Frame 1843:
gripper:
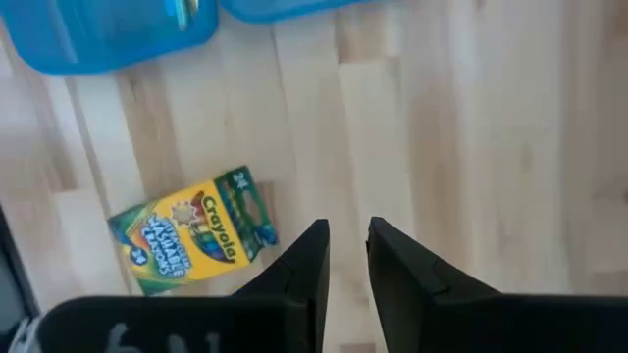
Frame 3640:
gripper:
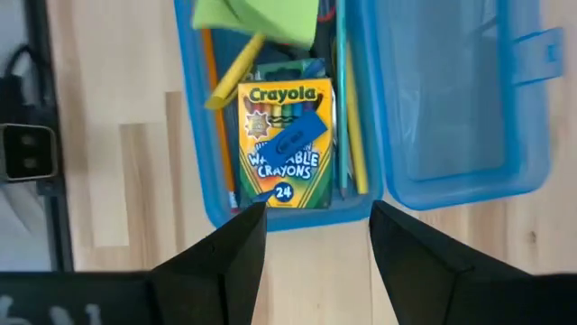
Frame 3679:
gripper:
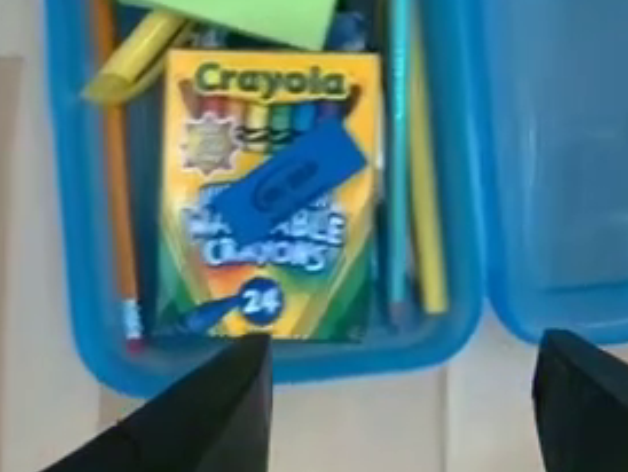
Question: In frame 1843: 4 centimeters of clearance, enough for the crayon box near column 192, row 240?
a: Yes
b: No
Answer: b

